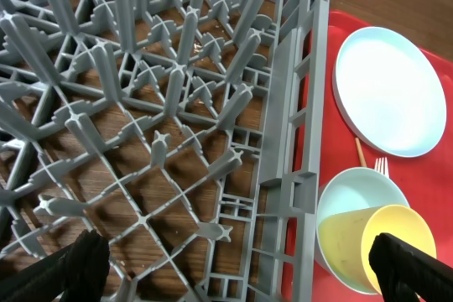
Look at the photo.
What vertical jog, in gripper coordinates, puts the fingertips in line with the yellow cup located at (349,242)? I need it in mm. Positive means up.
-89
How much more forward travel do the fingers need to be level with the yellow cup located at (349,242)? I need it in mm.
93
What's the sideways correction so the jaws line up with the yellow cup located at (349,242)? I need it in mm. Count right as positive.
88
